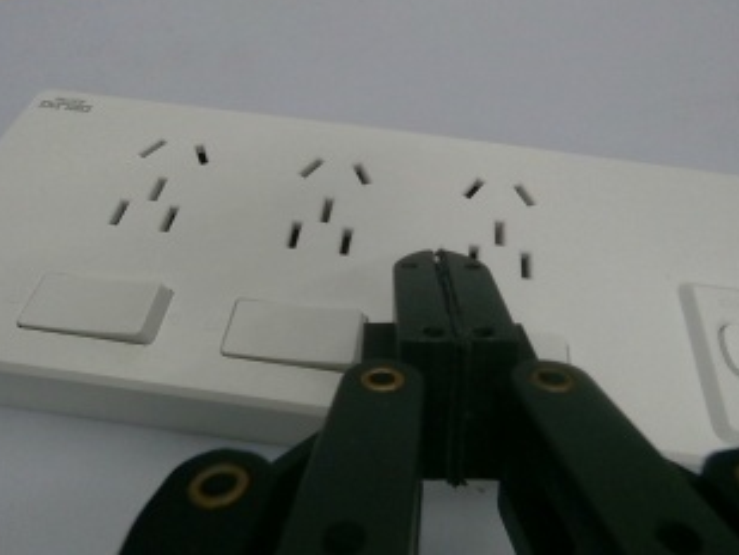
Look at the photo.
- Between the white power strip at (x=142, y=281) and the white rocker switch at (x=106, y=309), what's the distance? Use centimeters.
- 1.0 centimeters.
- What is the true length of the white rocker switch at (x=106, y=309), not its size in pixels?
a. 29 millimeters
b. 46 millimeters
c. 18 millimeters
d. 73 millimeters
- a. 29 millimeters
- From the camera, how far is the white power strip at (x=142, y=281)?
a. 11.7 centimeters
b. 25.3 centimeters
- a. 11.7 centimeters
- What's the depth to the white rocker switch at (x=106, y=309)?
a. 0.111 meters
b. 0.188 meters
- a. 0.111 meters
